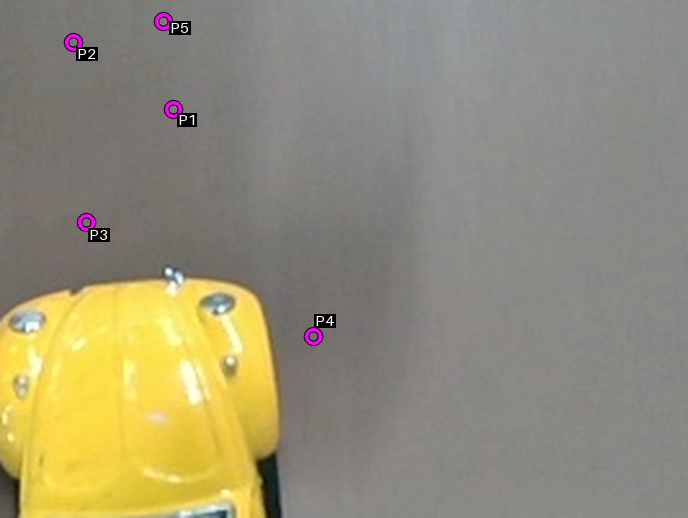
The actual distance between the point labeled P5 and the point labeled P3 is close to 38 millimetres.
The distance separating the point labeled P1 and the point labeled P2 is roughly 21 millimetres.
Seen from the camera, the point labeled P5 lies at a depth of 175 millimetres.
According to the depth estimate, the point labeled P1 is 176 millimetres from the camera.
